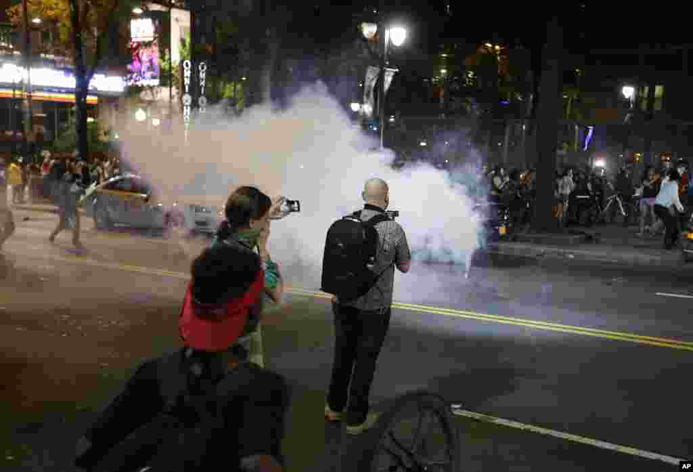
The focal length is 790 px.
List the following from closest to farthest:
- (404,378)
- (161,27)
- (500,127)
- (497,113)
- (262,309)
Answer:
(262,309)
(404,378)
(500,127)
(497,113)
(161,27)

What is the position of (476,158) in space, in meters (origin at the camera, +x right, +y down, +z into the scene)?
(4.24, -2.55, 25.86)

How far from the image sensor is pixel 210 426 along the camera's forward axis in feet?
7.52

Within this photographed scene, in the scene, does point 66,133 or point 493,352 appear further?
point 66,133

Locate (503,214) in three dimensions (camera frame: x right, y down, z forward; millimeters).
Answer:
(3535, -487, 17766)

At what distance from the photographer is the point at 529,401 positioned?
21.2ft

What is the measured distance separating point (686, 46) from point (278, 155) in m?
16.5

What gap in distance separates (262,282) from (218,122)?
16100 millimetres

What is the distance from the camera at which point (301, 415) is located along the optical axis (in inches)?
240

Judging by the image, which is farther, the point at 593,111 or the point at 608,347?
the point at 593,111

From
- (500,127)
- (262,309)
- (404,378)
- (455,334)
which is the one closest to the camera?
(262,309)

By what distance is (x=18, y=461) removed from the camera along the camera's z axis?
520 cm

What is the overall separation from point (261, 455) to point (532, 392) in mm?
4840

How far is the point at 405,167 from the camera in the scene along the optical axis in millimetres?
13023

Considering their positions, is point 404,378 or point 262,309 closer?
point 262,309

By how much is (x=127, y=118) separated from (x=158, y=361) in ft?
142

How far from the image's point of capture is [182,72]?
29.8 metres

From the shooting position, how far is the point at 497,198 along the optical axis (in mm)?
19031

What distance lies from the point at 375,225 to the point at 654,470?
2.42 meters

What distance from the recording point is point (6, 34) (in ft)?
145

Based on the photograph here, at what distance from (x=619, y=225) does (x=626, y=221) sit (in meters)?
0.36

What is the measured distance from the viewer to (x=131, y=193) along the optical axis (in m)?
18.8

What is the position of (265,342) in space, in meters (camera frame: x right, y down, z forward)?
(-0.85, 1.12, 8.34)
